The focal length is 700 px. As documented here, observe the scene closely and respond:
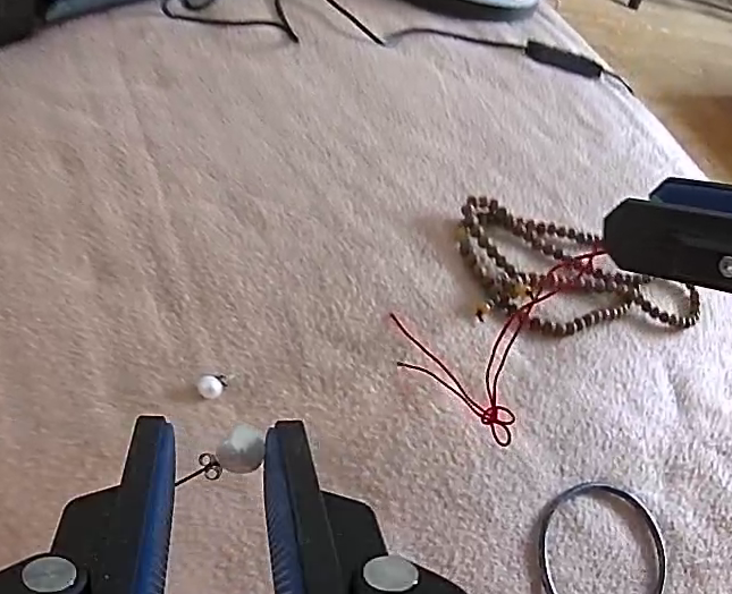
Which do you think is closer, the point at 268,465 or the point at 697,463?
the point at 268,465

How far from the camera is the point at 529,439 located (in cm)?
28.7

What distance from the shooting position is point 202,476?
0.228 metres

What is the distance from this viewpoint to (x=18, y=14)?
32.2 cm

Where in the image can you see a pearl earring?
(241, 452)

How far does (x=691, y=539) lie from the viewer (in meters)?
0.288

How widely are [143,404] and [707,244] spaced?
18.7 centimetres

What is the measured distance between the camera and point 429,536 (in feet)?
0.805

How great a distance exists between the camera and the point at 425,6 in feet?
1.629

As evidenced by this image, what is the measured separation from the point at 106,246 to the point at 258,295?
0.217ft

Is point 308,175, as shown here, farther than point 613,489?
Yes

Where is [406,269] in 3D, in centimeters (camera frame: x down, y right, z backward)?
(-1.3, 1.9, -32.1)

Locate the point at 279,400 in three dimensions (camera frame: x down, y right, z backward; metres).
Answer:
(0.039, -0.031, -0.258)

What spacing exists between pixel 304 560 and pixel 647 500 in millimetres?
256

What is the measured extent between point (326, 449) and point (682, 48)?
179.6 centimetres

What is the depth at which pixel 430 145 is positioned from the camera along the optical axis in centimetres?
39.0

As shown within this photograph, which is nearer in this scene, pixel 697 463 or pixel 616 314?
pixel 697 463

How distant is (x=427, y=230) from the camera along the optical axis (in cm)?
34.1
